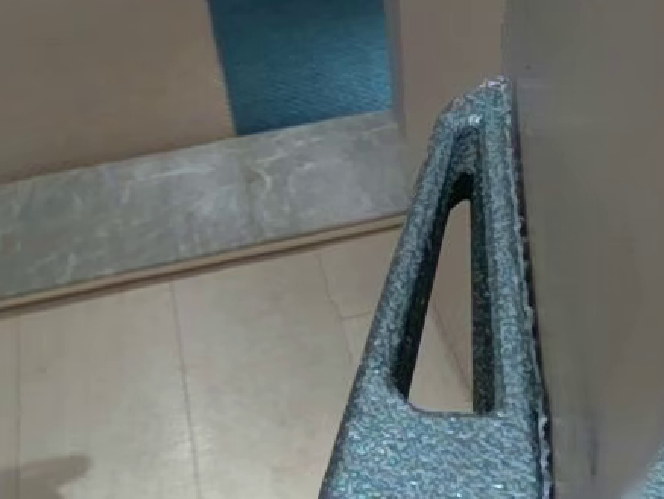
### Tell me how far into the scene point x=47, y=162 sits, measured from the camera. A rough figure will do.
Looks like 5 feet.

### Estimate how far from the lens point x=135, y=390 is. A rough figure will do.
About 4 feet from the camera.

### Could you estimate how far point x=192, y=204 is from the camera? A rough figure will do.
The depth is 5 feet.

